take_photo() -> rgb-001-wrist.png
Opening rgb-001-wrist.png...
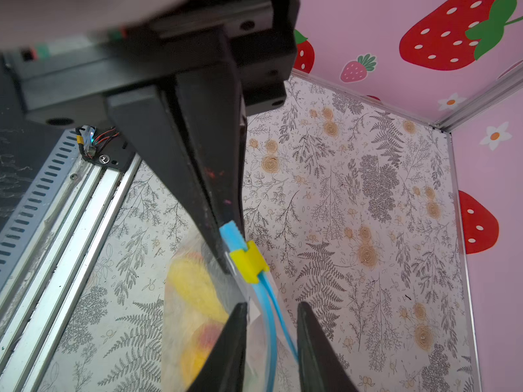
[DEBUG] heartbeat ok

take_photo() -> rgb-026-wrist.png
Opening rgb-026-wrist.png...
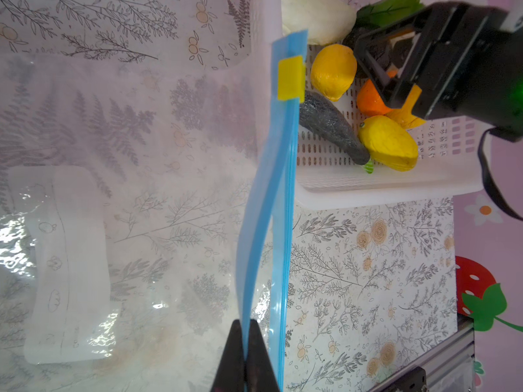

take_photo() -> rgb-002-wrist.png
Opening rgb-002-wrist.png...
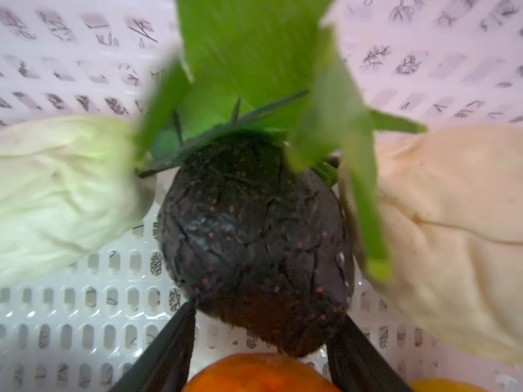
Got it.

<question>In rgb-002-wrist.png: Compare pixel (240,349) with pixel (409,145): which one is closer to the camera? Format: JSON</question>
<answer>{"value": "pixel (409,145)"}</answer>
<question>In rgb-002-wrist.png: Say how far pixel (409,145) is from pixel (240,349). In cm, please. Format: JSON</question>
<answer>{"value_cm": 11.4}</answer>
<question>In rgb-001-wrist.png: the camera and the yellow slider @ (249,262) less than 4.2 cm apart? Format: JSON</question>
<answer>{"value": false}</answer>
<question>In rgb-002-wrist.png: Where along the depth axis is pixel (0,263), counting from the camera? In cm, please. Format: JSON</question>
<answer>{"value_cm": 6.5}</answer>
